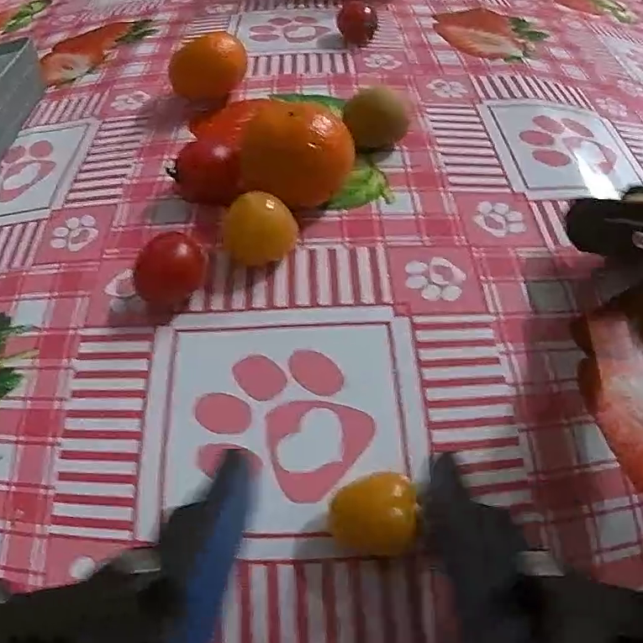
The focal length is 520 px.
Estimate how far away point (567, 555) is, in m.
0.12
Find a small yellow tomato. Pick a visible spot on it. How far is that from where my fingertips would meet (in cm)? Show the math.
Where the fingertips would meet: at (339, 466), depth ≈ 13.1 cm
Small yellow tomato: at (374, 513), depth ≈ 10.8 cm
Forward = object depth − fingertip depth = 10.8 − 13.1 = -2.3 cm
Right of the fingertips ≈ 0.8 cm
Down from the fingertips ≈ 0.5 cm
Distance = √(forward² + right² + down²) = √((-2.3)² + 0.8² + 0.5²) = 2.5 cm
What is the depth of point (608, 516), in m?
0.12
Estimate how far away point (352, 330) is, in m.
0.15
